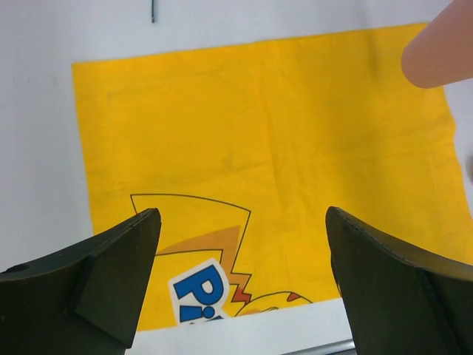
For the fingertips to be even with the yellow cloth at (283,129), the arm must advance 0.24 metres.
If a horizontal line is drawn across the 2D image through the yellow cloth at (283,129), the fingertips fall below it.
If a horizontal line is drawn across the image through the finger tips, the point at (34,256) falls below it.
